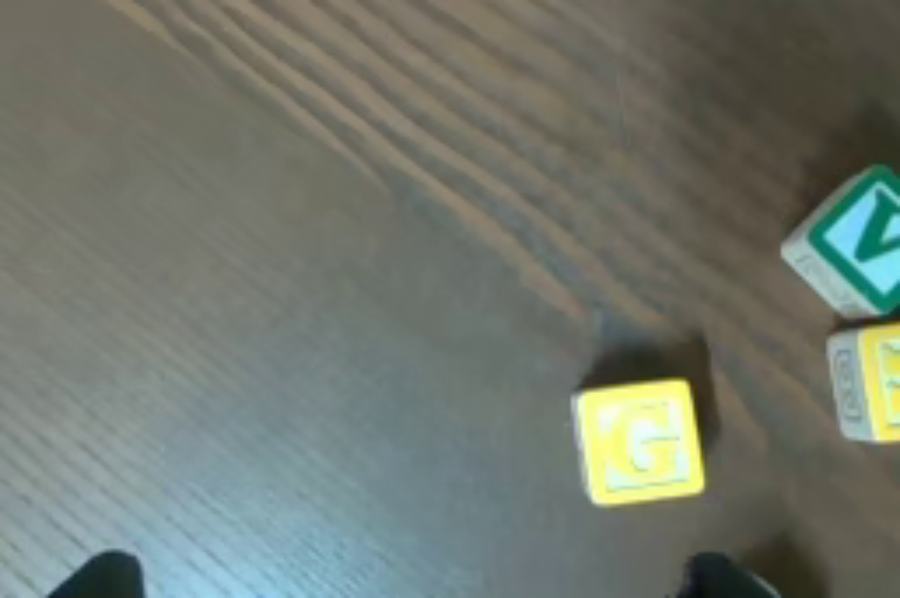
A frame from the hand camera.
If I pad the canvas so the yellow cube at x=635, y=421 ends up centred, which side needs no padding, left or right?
Left
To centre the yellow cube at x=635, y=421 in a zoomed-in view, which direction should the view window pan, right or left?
Right
